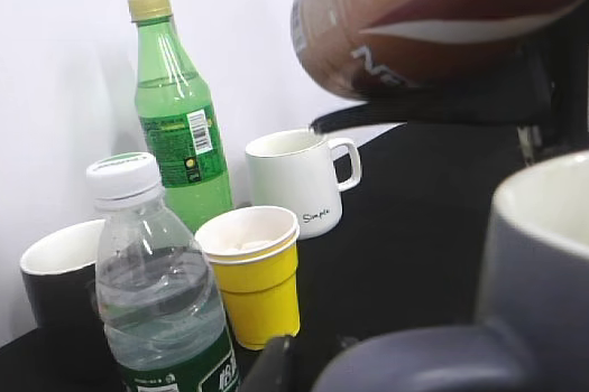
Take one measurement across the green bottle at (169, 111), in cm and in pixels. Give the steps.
Real span ≈ 5.9 cm
Edge pixels: (139, 120), (211, 100)
Apparent span = sqrt((211 - 139)^2 + (120 - 100)^2) = 75 px
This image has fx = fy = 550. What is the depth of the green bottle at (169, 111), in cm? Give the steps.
Distance from the camera = focal length * real span / apparent span = 550 * 5.9 / 75 = 43.3 cm
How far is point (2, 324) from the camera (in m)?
0.439
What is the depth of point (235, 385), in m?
0.291
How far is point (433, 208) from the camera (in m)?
0.536
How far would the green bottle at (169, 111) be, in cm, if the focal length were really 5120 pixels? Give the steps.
Distance from the camera = focal length * real span / apparent span = 5120 * 5.9 / 75 = 402.8 cm
